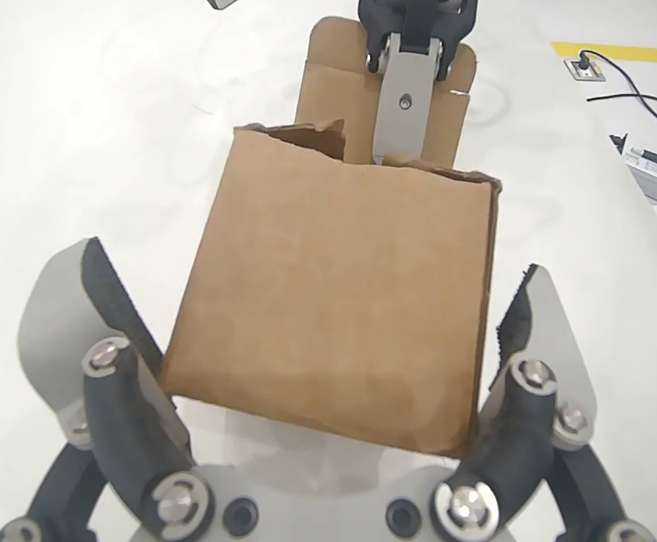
Question: Tell me which of the carton @ <335, 293> and point <15, 74> sits nearer to the lens.
Answer: The carton @ <335, 293>.

Question: Can you tell if point <34, 279> is more than 16 inches away from the camera?
Answer: No.

Question: Is the separation between point <206, 194> and the camera under 5.1 inches?
Answer: No.

